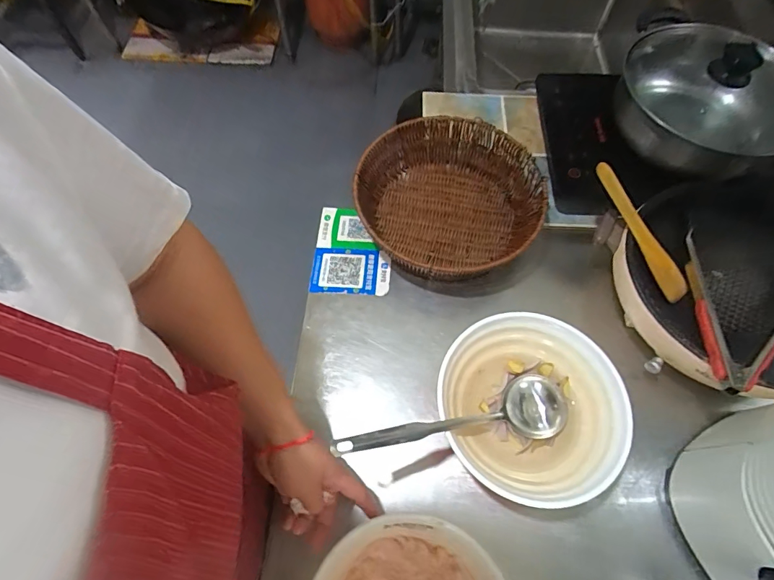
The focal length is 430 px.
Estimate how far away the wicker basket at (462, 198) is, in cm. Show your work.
Edges: (353, 198), (548, 198)
Physical size ≈ 31.0 cm
Size in pixels = 548 − 353 = 195 px
Distance = focal length × physical size ÷ size in pixels = 430 × 31.0 ÷ 195 = 68.4 cm
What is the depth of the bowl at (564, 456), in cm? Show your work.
Edges: (536, 313), (536, 508)
Physical size ≈ 23.7 cm
Size in pixels = 508 − 313 = 195 px
Distance = focal length × physical size ÷ size in pixels = 430 × 23.7 ÷ 195 = 52.3 cm
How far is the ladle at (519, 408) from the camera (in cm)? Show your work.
Edges: (333, 441), (566, 422)
Physical size ≈ 26.0 cm
Size in pixels = √((566 − 333)² + (441 − 422)²) = 234 px
Distance = focal length × physical size ÷ size in pixels = 430 × 26.0 ÷ 234 = 47.8 cm
